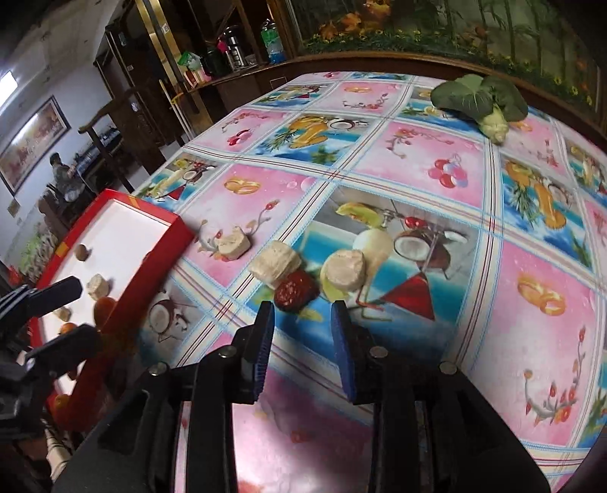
Question: Is point x=365, y=355 nearer to the point the photo was taken from than point x=299, y=55?
Answer: yes

Question: Say which is more distant from the camera: point x=353, y=58 or point x=237, y=219.
Answer: point x=353, y=58

Question: I need to know which is nearer the camera, point x=304, y=97 or point x=114, y=275.
Answer: point x=114, y=275

Question: What's the distance between point x=237, y=219 and point x=365, y=355 (inches)?
Answer: ~6 inches

Question: Can you estimate how far point x=114, y=275 is from point x=299, y=55 (inches)?
Answer: ~56 inches

Question: How far into the scene is point x=263, y=252, counting from the camera (inches)?
Answer: ~6 inches

Question: Now find how far point x=304, y=97 is from point x=263, y=252. In inches, please.
Answer: ~14 inches

